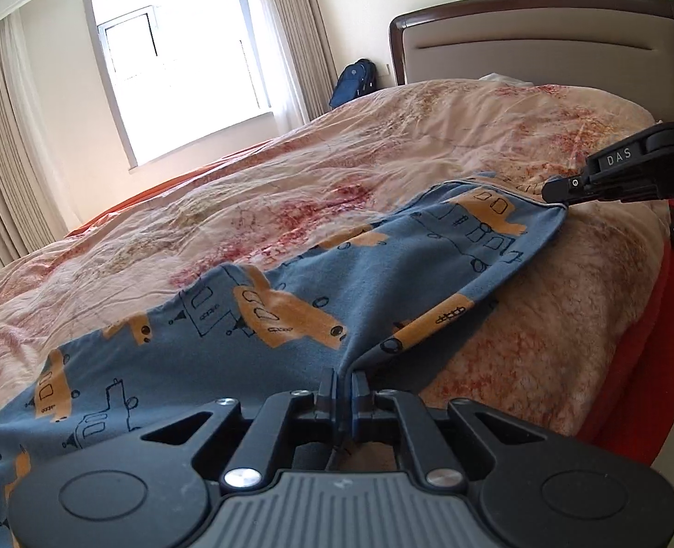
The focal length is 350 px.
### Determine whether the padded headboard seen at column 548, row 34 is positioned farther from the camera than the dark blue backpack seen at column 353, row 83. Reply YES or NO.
NO.

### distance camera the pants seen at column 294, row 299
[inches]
Roughly 9 in.

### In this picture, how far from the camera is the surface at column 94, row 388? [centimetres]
Roughly 19 cm.

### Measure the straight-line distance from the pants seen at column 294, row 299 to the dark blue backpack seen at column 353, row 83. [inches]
Roughly 99 in.

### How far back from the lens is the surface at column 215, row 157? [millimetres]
Roughly 2603 mm.

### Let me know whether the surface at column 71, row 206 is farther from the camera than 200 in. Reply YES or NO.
NO.

